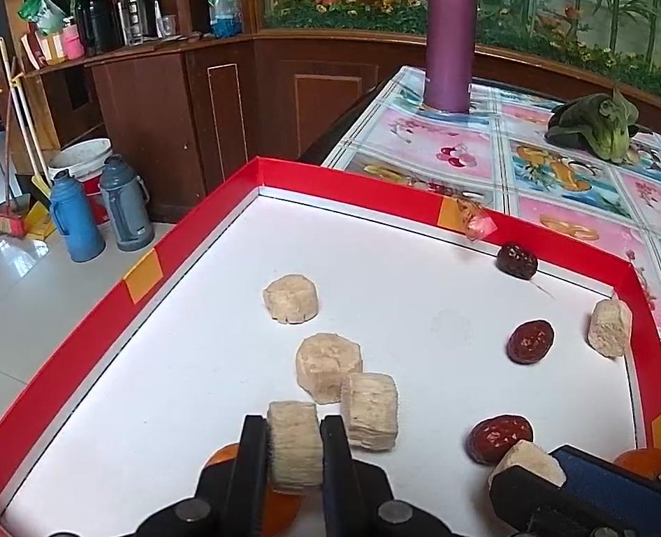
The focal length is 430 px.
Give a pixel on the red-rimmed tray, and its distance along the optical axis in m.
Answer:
[64, 362], 0.148 m

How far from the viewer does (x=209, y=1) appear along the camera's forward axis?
119.7cm

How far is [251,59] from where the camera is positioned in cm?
133.3

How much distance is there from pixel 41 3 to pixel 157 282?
5.854ft

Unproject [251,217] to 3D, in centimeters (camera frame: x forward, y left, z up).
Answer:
(27.0, 4.9, 3.3)

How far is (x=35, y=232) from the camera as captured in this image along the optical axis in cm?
164.5

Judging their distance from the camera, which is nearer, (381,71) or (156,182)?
(381,71)

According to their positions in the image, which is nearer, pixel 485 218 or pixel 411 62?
pixel 485 218

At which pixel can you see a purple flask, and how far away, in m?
(450, 47), 0.471 m

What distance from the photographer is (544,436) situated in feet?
0.52

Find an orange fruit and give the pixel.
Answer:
(270,501)

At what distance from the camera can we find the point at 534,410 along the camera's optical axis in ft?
0.56

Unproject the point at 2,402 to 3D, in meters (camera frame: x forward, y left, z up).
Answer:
(0.951, 0.967, -0.370)

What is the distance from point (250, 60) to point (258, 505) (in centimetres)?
149.0

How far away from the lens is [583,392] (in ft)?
0.59

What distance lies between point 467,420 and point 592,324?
0.332ft

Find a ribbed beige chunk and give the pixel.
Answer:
(293, 454)

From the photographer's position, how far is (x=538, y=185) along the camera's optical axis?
1.187 feet

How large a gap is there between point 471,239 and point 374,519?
7.64 inches

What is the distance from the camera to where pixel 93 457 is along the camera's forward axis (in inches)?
5.46

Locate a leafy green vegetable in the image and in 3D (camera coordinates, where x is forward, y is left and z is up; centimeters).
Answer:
[597,129], at (42.4, -32.0, 17.5)

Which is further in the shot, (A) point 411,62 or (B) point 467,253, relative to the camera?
(A) point 411,62
